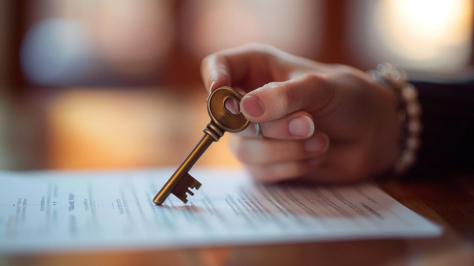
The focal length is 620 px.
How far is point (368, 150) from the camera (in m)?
0.39
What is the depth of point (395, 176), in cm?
39.4
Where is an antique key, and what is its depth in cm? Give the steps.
Location: (206, 140)
Edges: (159, 204), (237, 92)
Span in the image = √((237 − 159)² + (204 − 92)²) = 136 px
Physical span ≈ 7.0 cm
Depth = focal length × physical span ÷ span in the image = 620 × 7.0 ÷ 136 = 31.9 cm
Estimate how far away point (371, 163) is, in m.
0.39
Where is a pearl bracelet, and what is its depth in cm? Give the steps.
Location: (403, 113)
Edges: (391, 64), (412, 164)
Span in the image = √((412 − 391)² + (164 − 64)²) = 102 px
Physical span ≈ 6.6 cm
Depth = focal length × physical span ÷ span in the image = 620 × 6.6 ÷ 102 = 40.1 cm
